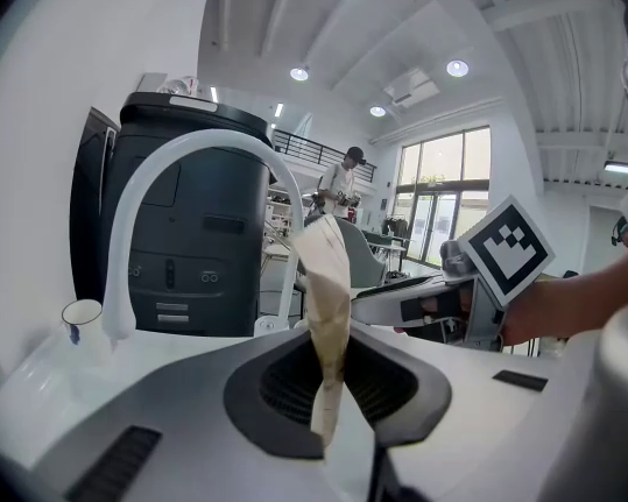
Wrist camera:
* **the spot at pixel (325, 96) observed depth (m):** 4.67
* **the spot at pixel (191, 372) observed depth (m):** 0.05
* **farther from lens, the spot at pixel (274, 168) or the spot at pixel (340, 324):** spot at pixel (274, 168)
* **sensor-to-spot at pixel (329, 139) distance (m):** 5.33
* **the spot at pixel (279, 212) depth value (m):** 5.92
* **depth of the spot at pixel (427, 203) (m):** 4.82
